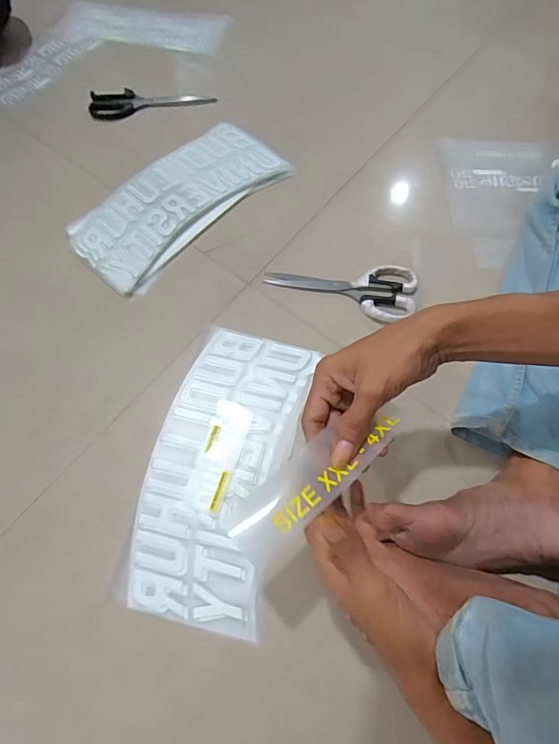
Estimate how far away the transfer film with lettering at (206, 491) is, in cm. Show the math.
Opposite edges: (249, 336), (184, 623)
Physical size across the view: about 32.6 cm
Apparent size = sqrt((249 - 184)^2 + (623 - 336)^2) = 294 px
Focal length: about 430 px
Distance from the camera = focal length * physical size / apparent size = 430 * 32.6 / 294 = 47.7 cm
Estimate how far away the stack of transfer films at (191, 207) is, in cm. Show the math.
Opposite edges: (93, 269), (257, 140)
Physical size across the view: about 29.8 cm
Apparent size = sqrt((257 - 93)^2 + (269 - 140)^2) = 209 px
Distance from the camera = focal length * physical size / apparent size = 430 * 29.8 / 209 = 61.3 cm
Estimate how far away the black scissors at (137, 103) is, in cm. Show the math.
Opposite edges: (88, 111), (217, 99)
Physical size across the view: about 20.7 cm
Apparent size = sqrt((217 - 88)^2 + (111 - 99)^2) = 130 px
Distance from the camera = focal length * physical size / apparent size = 430 * 20.7 / 130 = 68.5 cm
